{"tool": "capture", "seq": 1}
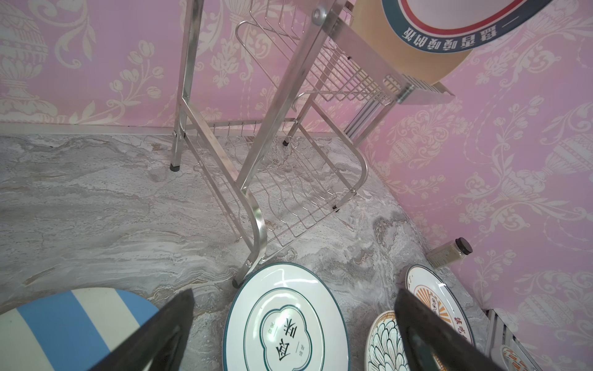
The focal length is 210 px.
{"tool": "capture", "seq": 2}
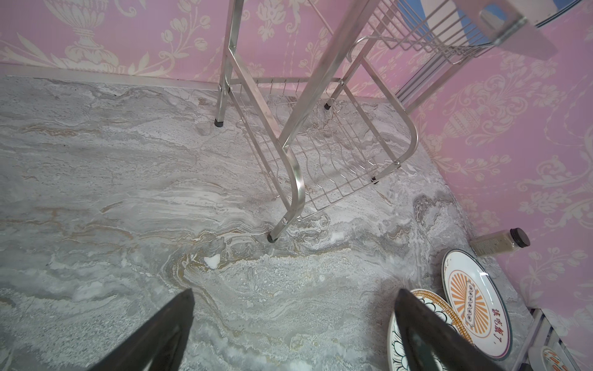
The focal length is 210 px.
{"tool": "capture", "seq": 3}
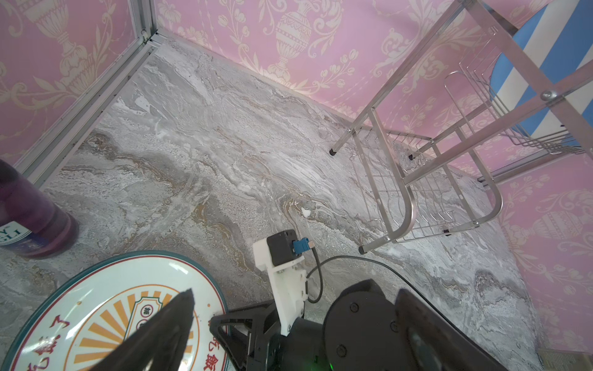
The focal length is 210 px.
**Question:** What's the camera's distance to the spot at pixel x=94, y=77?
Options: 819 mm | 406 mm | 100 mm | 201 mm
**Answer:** 406 mm

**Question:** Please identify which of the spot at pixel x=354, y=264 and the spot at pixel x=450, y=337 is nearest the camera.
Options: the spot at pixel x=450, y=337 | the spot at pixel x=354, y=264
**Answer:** the spot at pixel x=450, y=337

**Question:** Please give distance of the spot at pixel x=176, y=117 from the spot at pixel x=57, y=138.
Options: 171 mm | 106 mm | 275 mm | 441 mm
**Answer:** 171 mm

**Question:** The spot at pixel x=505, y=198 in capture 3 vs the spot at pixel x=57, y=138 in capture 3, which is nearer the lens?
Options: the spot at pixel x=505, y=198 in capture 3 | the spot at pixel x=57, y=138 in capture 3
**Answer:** the spot at pixel x=57, y=138 in capture 3

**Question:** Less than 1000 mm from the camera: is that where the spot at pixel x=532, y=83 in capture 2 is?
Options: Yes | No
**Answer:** Yes

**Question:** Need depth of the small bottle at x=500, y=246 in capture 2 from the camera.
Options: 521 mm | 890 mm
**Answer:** 521 mm

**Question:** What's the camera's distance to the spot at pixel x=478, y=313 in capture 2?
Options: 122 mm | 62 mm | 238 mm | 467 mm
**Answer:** 467 mm

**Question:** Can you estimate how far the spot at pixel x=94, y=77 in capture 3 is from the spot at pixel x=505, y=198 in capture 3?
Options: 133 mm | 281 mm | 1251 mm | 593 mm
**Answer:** 1251 mm

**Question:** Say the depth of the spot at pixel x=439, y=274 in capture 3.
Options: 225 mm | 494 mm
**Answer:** 494 mm

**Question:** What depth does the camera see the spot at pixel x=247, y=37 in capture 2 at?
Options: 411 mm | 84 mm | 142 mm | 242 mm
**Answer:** 411 mm

